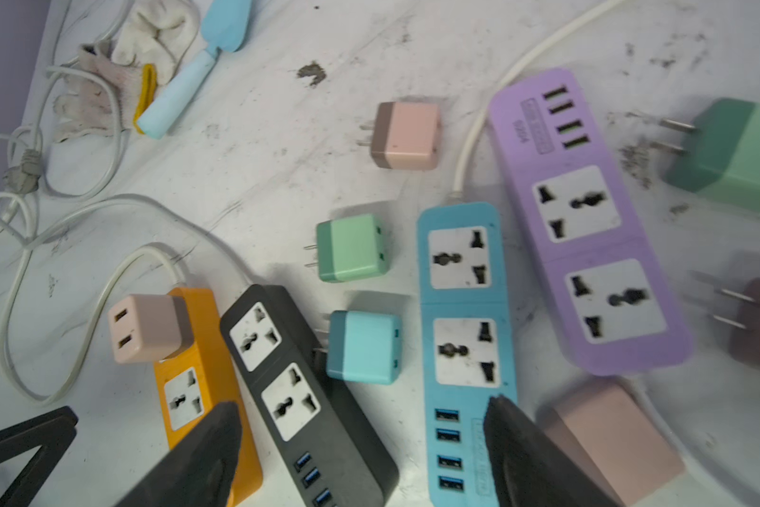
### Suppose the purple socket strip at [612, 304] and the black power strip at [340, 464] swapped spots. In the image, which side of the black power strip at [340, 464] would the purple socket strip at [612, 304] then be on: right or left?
left

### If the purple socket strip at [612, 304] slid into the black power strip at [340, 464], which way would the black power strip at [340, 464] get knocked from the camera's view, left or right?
left

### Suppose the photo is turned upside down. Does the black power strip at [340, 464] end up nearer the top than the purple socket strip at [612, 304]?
yes

